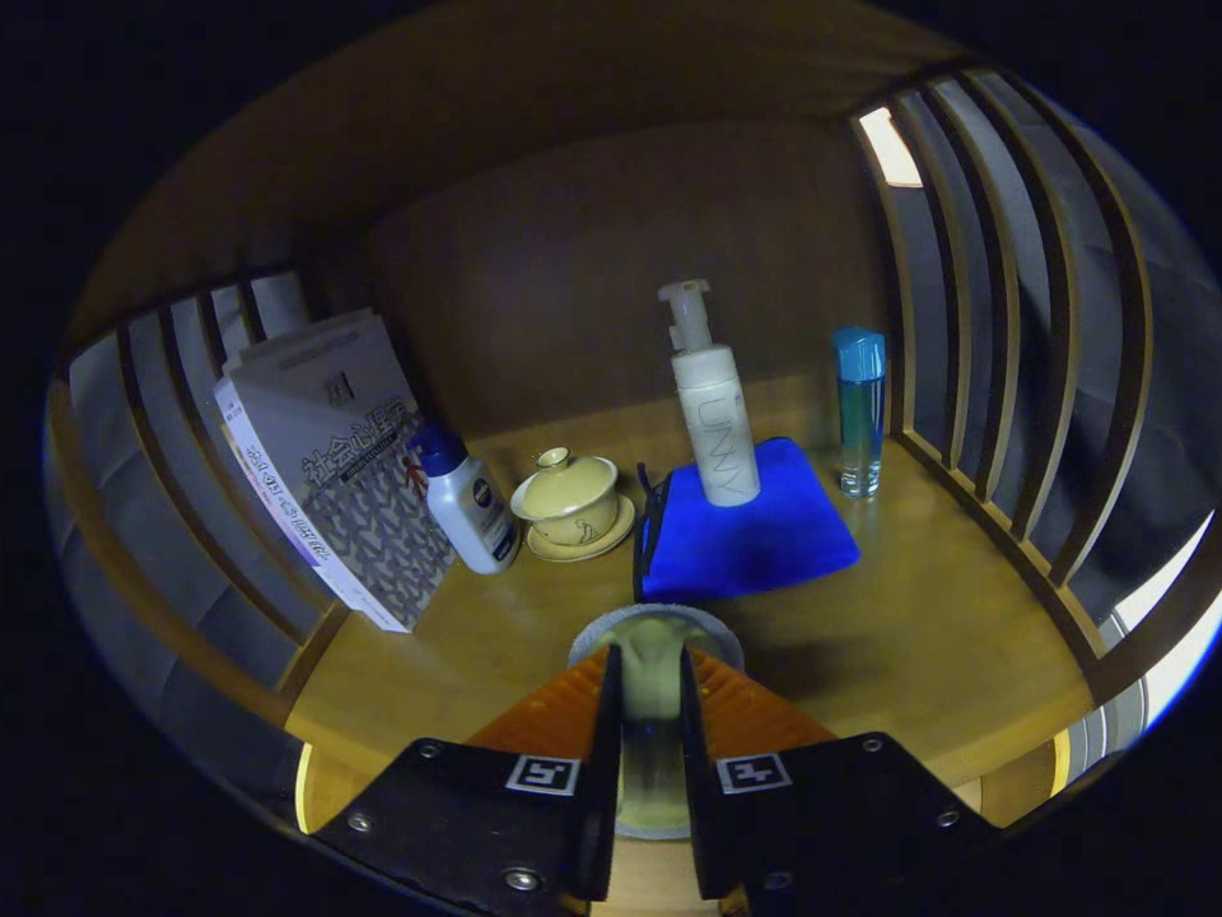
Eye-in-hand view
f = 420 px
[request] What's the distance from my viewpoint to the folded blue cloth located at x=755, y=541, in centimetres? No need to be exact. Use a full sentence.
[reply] The estimated depth of the folded blue cloth located at x=755, y=541 from the camera is 26 cm.
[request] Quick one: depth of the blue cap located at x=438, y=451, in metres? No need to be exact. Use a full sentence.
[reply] From where the picture was taken, the blue cap located at x=438, y=451 is about 0.26 m away.
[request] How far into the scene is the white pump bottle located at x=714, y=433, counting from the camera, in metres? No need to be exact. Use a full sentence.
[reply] The distance between the lens and the white pump bottle located at x=714, y=433 is 0.28 m.
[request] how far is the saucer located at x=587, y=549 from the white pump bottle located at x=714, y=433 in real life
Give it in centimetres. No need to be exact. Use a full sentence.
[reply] The real-world distance between the white pump bottle located at x=714, y=433 and the saucer located at x=587, y=549 is approximately 13 cm.
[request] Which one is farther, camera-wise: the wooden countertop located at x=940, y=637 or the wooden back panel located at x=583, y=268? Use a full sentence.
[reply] Of the wooden countertop located at x=940, y=637 and the wooden back panel located at x=583, y=268, the more remote from the camera is the wooden back panel.
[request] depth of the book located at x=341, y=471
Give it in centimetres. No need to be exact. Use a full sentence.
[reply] The depth of the book located at x=341, y=471 is 23 cm.
